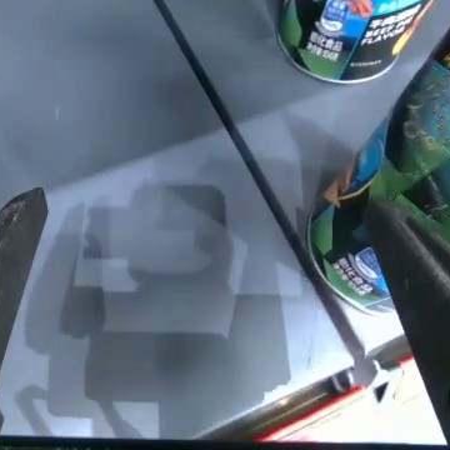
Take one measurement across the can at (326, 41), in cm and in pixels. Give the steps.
Real span ≈ 6.3 cm
Endpoints: (279, 41), (406, 41)
Span in the image = 406 - 279 = 127 px
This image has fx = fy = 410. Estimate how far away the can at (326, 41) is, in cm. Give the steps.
Distance from the camera = focal length * real span / span in the image = 410 * 6.3 / 127 = 20.3 cm
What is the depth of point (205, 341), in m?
0.168
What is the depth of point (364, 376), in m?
0.167
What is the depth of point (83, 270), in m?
0.179
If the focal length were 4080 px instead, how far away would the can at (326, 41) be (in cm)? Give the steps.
Distance from the camera = focal length * real span / span in the image = 4080 * 6.3 / 127 = 202.4 cm
